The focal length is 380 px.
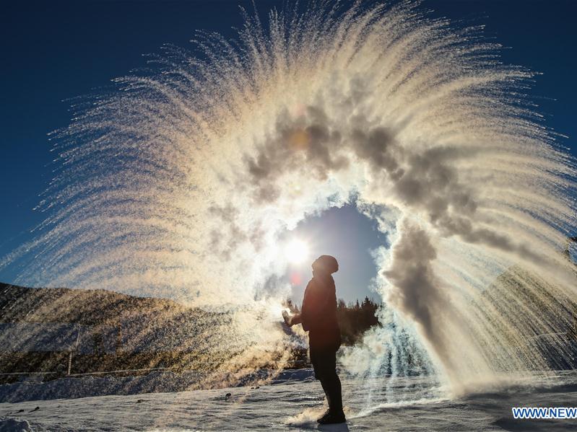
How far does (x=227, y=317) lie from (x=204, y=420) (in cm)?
3736

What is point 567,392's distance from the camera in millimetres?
5274

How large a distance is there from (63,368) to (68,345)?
275 cm

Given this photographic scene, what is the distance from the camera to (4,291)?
4563cm

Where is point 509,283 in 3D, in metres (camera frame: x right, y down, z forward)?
(11.04, 3.37, 18.52)

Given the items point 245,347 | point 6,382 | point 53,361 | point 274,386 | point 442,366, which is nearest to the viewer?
point 442,366

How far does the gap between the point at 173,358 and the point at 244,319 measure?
907 cm

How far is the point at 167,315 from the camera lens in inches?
1577

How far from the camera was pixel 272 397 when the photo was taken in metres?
7.41

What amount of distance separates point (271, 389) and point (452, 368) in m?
4.16

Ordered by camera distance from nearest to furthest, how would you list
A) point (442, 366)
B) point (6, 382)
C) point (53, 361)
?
point (442, 366)
point (6, 382)
point (53, 361)

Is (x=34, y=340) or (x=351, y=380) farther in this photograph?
(x=34, y=340)

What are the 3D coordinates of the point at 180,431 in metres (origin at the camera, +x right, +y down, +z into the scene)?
(-1.20, 2.41, 4.27)

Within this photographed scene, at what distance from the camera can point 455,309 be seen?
9140 millimetres

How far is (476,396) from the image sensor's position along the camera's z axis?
5630mm

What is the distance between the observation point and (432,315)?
28.8 ft

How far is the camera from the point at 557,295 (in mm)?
29336

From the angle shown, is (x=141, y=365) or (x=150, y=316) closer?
(x=141, y=365)

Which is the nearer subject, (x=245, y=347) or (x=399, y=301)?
(x=399, y=301)

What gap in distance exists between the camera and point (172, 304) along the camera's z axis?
47.0 m

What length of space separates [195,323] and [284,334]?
11409 mm

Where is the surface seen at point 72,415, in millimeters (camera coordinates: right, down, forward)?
(-3538, 3280, 6353)

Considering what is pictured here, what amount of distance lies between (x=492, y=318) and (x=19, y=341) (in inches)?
993
